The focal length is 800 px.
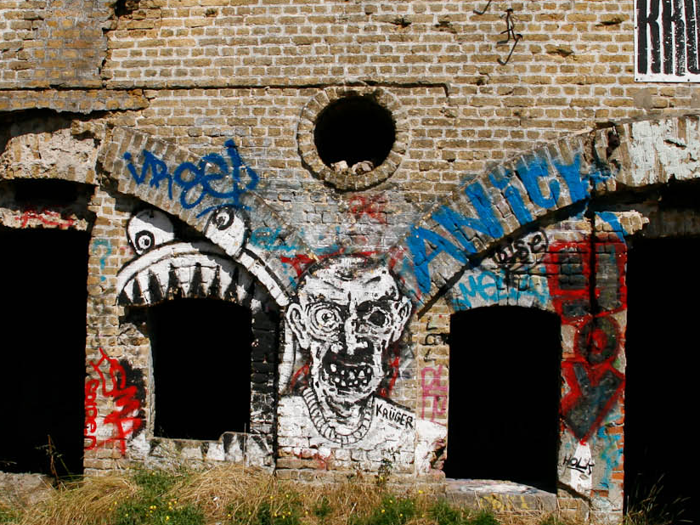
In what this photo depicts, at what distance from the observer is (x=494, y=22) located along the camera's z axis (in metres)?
7.57

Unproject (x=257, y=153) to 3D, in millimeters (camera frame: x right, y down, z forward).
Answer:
(-879, -1036, 7601)

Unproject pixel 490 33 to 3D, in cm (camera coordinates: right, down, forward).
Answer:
(130, -213, 757)

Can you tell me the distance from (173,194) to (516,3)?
12.0 ft

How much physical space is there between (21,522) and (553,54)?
6443mm

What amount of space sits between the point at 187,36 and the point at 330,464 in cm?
428

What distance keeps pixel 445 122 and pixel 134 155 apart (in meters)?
2.97

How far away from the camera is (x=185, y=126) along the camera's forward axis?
7666 millimetres

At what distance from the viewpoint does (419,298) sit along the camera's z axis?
293 inches

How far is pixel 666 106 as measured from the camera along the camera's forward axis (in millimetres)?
7517

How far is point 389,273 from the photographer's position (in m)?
7.47

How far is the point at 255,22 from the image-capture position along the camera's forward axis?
7.65 meters

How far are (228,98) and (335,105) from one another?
103cm

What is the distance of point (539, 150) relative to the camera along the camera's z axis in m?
7.46

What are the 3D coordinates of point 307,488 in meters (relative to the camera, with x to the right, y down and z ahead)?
(-0.40, 2.08, 7.38)

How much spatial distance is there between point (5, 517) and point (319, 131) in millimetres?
4689

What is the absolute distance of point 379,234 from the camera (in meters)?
7.50

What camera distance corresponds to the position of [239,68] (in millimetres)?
7638
